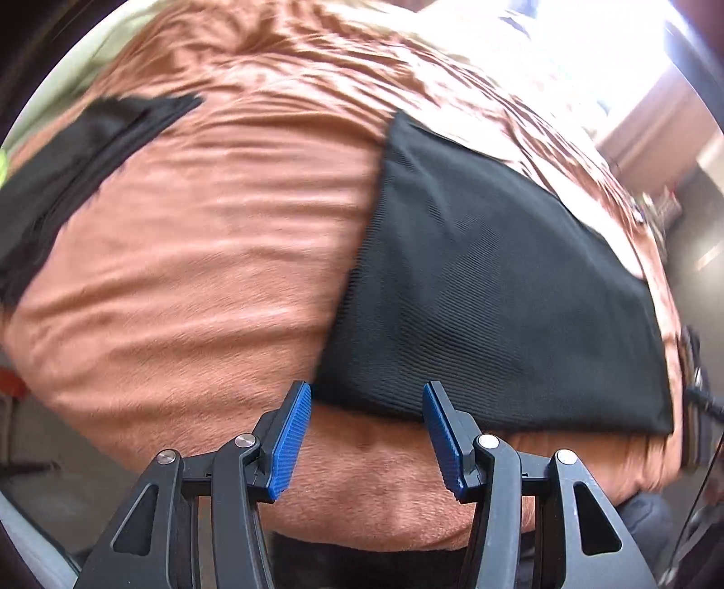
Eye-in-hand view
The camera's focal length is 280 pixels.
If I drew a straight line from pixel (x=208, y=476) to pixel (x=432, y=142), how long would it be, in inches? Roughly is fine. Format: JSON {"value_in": 13}
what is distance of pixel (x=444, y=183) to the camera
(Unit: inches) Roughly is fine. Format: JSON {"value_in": 9}
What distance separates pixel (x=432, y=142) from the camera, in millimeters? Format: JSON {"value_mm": 256}
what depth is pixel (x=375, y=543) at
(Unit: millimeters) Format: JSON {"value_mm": 107}
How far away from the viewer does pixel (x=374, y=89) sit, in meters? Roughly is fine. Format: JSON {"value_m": 0.34}
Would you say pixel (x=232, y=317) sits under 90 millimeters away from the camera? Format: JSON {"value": false}
